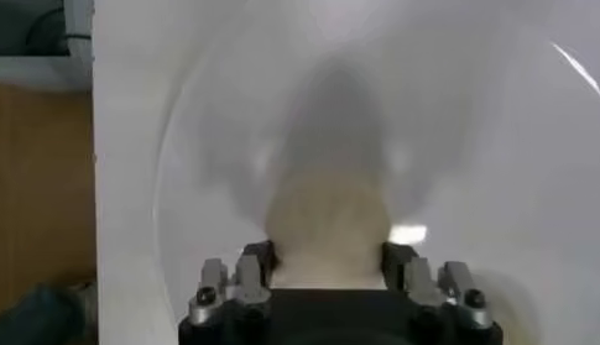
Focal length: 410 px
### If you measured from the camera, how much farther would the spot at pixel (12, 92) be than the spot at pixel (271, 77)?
71.4 cm

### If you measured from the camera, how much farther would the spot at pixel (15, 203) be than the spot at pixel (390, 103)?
73.8 cm

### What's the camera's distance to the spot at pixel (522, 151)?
24.5 cm

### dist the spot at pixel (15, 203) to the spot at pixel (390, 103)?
105.0 cm

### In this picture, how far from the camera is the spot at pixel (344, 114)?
24.4 cm

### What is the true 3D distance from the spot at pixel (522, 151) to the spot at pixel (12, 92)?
108.9 cm

